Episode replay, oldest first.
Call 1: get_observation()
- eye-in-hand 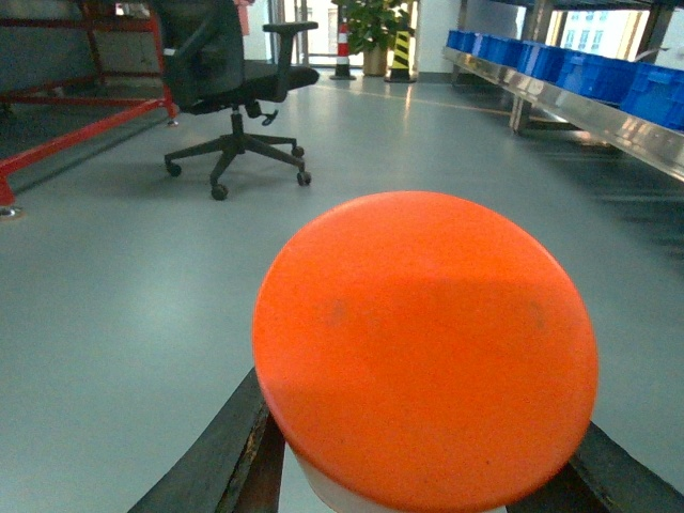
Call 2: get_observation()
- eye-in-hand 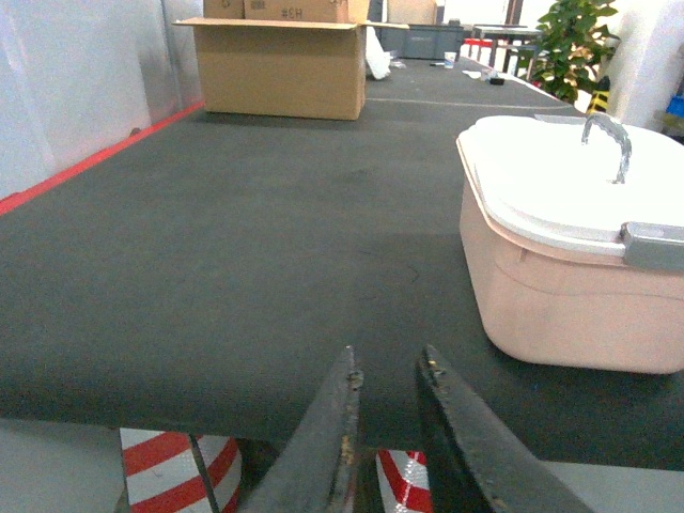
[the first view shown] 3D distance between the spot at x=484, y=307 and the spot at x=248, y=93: 171.7 cm
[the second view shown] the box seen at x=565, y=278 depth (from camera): 32.4 cm
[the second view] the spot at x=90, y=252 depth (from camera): 56.7 cm
